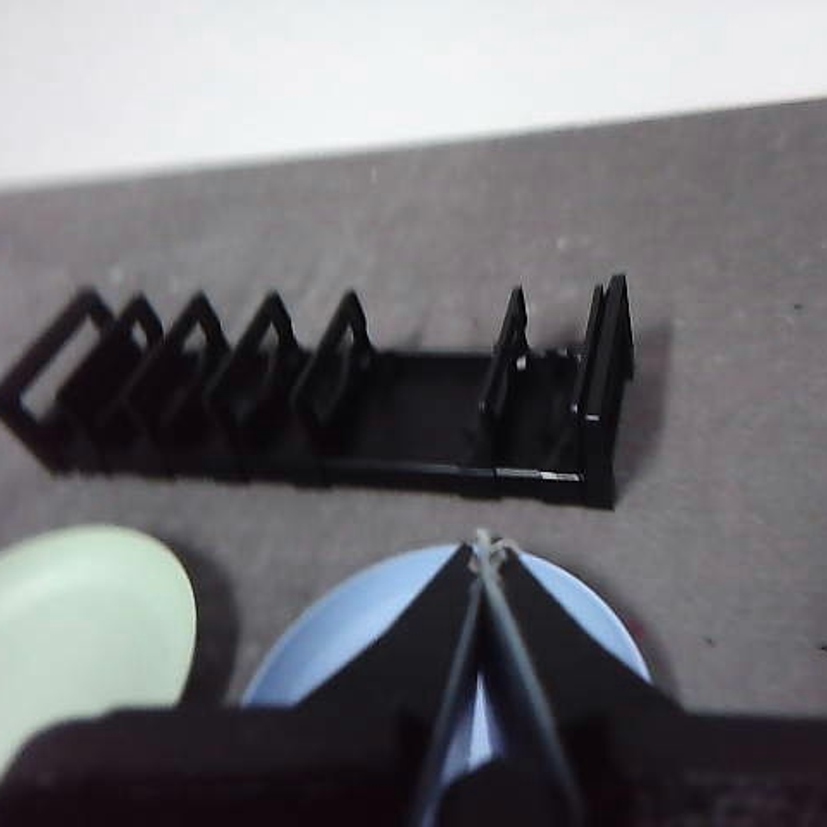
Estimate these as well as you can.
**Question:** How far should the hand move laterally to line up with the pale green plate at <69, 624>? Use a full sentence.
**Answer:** The lateral move that lines the hand up with the pale green plate at <69, 624> is 25.0 cm to the left.

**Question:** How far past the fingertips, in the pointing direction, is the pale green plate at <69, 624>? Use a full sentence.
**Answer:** The pale green plate at <69, 624> lies ahead of the gripper tips, along the gripper axis, by 27.3 cm.

